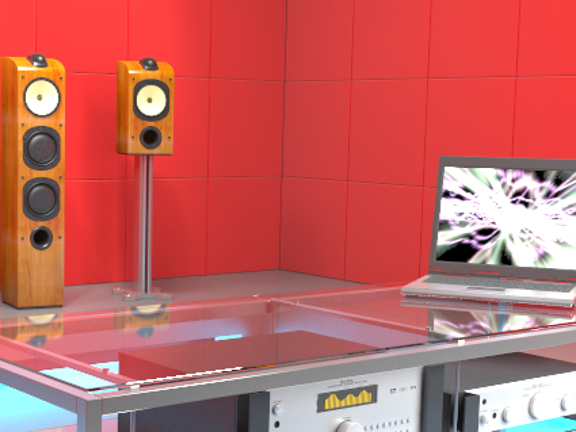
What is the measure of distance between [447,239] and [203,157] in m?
3.43

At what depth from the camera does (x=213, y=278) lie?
6.05 meters

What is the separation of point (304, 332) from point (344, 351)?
6.7 inches

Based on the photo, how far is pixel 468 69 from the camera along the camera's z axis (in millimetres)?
5479

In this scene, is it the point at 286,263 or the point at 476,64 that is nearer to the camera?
the point at 476,64

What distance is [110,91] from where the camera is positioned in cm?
569

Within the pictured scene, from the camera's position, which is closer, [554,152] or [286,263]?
[554,152]

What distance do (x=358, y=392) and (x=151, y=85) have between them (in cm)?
339

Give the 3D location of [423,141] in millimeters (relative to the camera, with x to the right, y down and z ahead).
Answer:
(623, -343, 5686)

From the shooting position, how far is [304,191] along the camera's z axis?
20.7 ft

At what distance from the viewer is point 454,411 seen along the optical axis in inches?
83.4

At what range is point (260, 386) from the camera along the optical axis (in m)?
1.78

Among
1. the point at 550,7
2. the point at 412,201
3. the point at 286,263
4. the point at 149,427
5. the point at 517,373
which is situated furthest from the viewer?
the point at 286,263

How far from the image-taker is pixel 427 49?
223 inches

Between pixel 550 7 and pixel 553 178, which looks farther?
pixel 550 7

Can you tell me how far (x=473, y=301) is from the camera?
2491 mm

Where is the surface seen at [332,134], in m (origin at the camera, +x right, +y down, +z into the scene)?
(0.22, -0.41, 6.14)

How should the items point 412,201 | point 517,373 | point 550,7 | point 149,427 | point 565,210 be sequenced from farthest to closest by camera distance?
point 412,201, point 550,7, point 565,210, point 517,373, point 149,427

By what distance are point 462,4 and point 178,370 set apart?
4.06 m

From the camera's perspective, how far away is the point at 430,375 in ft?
6.79

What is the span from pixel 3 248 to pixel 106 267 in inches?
32.0

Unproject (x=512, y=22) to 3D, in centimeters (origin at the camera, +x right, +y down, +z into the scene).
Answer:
(95, -82, 529)

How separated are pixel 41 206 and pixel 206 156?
1.38 meters
